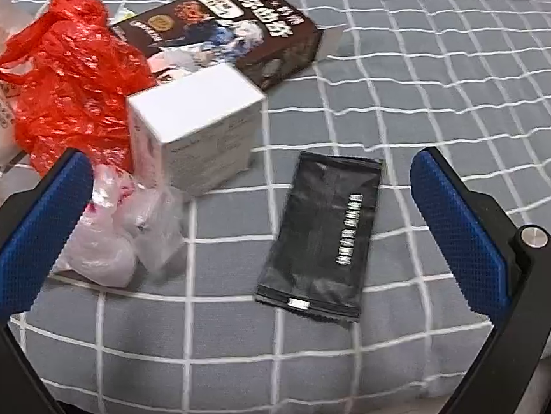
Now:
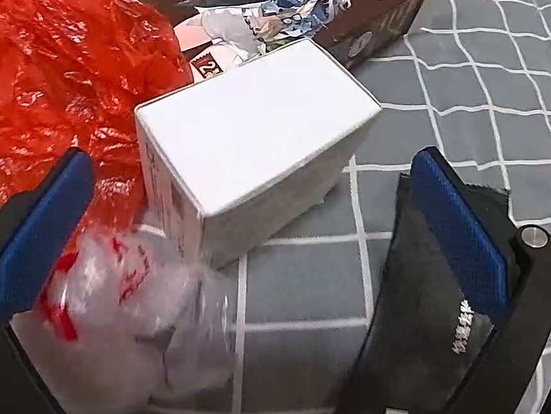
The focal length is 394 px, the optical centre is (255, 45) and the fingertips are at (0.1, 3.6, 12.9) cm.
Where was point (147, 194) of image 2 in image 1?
[132, 159]
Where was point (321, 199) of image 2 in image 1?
[245, 167]
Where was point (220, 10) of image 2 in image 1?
[174, 49]
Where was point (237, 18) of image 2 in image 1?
[185, 53]
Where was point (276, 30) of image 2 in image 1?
[209, 59]
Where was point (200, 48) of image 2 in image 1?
[163, 71]
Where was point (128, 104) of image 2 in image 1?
[122, 101]
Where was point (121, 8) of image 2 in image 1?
[116, 48]
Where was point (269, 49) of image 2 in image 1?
[202, 69]
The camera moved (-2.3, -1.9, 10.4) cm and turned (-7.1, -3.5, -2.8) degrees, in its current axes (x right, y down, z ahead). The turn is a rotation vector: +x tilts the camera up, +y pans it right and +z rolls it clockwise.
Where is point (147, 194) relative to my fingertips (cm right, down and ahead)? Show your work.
In image 1: (132, 159)
Lens distortion: large, but it mostly cancels out here
Corrected for the turn = (132, 159) rotated by (7.1, 3.5, 2.8) degrees = (157, 101)
Parallax in y = 101 - 194 = -93 px
Pixels from centre = 101 - 45 = 56 px
Depth = (focal length * move down - pixels from centre * move ahead) / parallax = (394 * (-1.9) - 56 * 10.4) / (-93) = (-748.6 - 582.4) / (-93) = -1331 / (-93) = 14.3 cm
Right of the camera ≈ -4.3 cm
Down from the camera ≈ 5.9 cm
From the fingertips = (right, down, depth) - fingertips = (-4.3, 5.9, 14.3) - (0.1, 3.6, 12.9) = (-4.4, 2.3, 1.4) cm
Would the fingertips close on that exact spot? no
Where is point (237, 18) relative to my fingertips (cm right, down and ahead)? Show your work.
In image 1: (185, 53)
Lens distortion: small
Corrected for the turn = (185, 53) rotated by (7.1, 3.5, 2.8) degrees = (210, 1)
Parallax in x = 210 - 237 = -27 px
Pixels from centre = 210 - 255 = -45 px
Depth = (focal length * move right - pixels from centre * move ahead) / parallax = (394 * (-2.3) - (-45) * 10.4) / (-27) = (-906.2 - (-468)) / (-27) = -438.2 / (-27) = 16.2 cm
Right of the camera = (x - centre x) * depth / focal length = (237 - 255) * 16.2 / 394 = -0.7 cm
Down from the camera = (y - centre y) * depth / focal length = (18 - 45) * 16.2 / 394 = -1.1 cm
From the fingertips = (right, down, depth) - fingertips = (-0.7, -1.1, 16.2) - (0.1, 3.6, 12.9) = (-0.8, -4.7, 3.3) cm
Would the fingertips close on that exact spot? no
